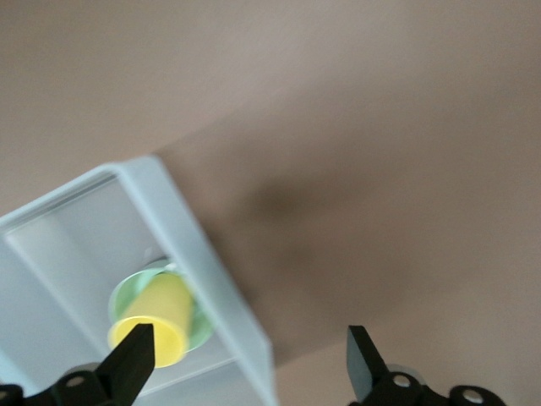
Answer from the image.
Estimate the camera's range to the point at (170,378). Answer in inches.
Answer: About 18.1 in.
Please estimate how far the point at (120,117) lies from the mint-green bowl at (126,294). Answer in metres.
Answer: Estimated: 0.197 m.
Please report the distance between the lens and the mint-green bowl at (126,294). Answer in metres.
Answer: The camera is 0.374 m from the mint-green bowl at (126,294).
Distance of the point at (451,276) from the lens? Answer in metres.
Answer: I'd say 0.395 m.
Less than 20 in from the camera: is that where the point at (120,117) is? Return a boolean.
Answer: true
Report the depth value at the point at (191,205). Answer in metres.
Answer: The depth is 0.377 m.
